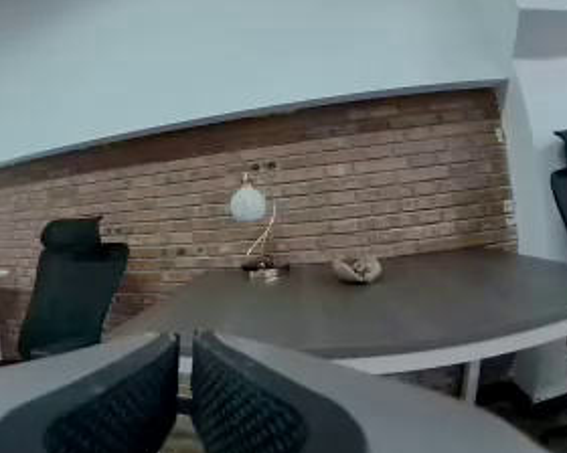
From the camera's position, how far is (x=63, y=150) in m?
1.317

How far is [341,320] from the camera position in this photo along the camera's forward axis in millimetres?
672

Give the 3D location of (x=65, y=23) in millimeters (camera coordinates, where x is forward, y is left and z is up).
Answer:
(1237, 1220, 1202)

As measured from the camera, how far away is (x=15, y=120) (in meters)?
1.274

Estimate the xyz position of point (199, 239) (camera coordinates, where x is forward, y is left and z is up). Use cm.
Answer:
(138.0, 38.2, -6.6)

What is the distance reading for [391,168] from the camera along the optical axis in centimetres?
133.1

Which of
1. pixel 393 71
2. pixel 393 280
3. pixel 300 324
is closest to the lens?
pixel 300 324

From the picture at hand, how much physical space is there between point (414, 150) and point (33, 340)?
6.038ft

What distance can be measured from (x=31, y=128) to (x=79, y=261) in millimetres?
882

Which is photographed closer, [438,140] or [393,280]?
[393,280]

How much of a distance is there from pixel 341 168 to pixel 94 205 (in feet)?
4.120

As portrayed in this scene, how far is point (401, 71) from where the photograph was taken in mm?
1178

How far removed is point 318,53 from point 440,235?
3.021ft

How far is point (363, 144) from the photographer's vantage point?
4.373ft

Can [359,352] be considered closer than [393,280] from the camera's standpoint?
Yes

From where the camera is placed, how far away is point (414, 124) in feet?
4.327

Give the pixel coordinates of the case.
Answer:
(359, 269)

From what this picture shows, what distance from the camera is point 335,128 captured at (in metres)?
1.336
